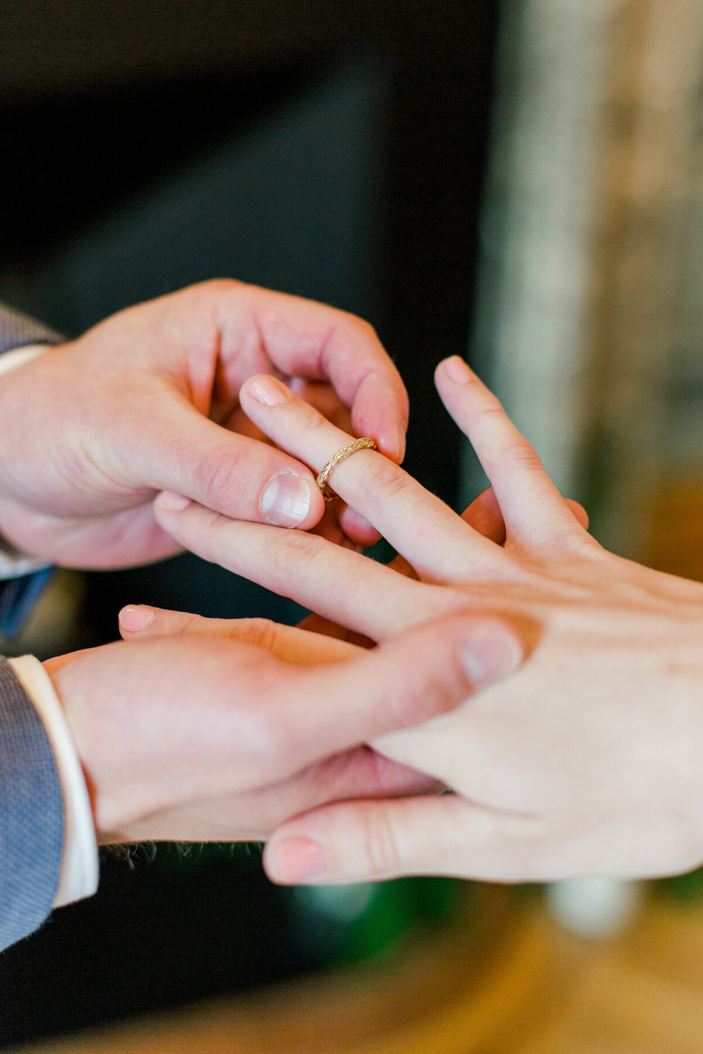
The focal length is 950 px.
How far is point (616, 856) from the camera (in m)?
0.260
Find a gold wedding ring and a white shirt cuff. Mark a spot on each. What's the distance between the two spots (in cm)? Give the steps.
Gold wedding ring: at (338, 462), depth ≈ 31.3 cm
White shirt cuff: at (71, 786), depth ≈ 24.5 cm
Offset across the image ≈ 11.1 cm
Depth offset = 31.3 − 24.5 = 6.8 cm
Distance = √(offset across the image² + depth offset²) = √(11.1² + 6.8²) = 13.0 cm
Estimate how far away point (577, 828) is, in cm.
25.8
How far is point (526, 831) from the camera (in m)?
0.257
